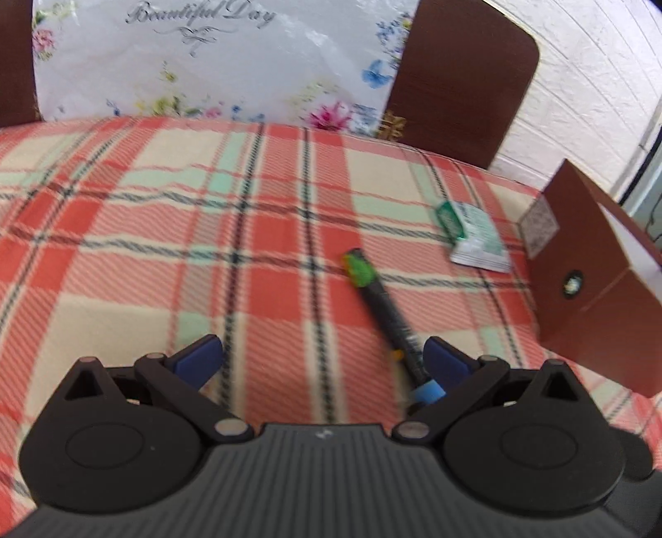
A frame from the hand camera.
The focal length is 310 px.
Depth reading at the spot at <346, 338> (inches)?
Answer:
6.6 in
What's the depth of the spot at <256, 56> in this frame (inches)?
Answer:
10.9 in
Depth estimate for the spot at <230, 425>, please. Answer in inches.
Answer:
2.4 in
Now determine: the spot at <268, 133> or the spot at <407, 325>, which is farther from the camera?
Answer:
the spot at <268, 133>
Please tell me the depth of the spot at <535, 172> as seen from the camera. Answer in inches.
Answer:
18.4 in
Please give distance of the spot at <268, 133> from the spot at <299, 399>. Answer in inches.
Answer:
10.3 in
Depth estimate for the spot at <299, 399>, please. Answer in inches.
Answer:
5.4 in
